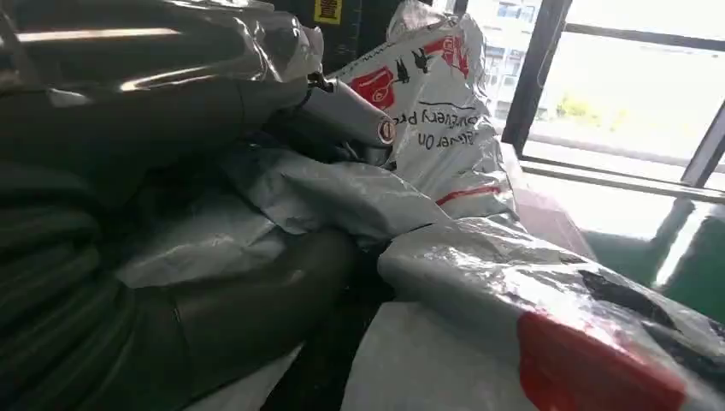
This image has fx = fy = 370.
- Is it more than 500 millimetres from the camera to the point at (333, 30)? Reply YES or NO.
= NO
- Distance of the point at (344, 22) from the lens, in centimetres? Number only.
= 27.9
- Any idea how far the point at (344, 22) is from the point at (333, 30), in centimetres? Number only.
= 1.0
